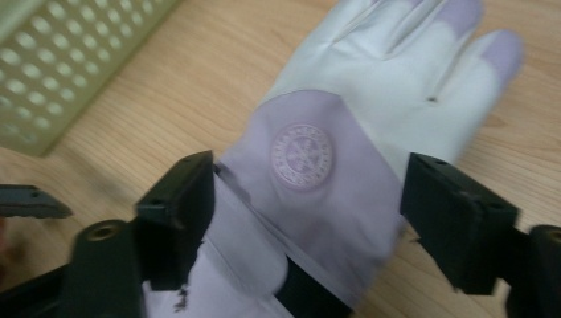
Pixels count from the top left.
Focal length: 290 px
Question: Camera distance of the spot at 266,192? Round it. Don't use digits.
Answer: four inches

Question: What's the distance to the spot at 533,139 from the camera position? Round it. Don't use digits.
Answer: seven inches

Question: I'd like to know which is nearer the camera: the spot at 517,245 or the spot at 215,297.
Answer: the spot at 517,245

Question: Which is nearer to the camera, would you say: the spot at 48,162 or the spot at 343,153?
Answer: the spot at 343,153

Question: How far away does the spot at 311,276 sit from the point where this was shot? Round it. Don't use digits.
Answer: four inches

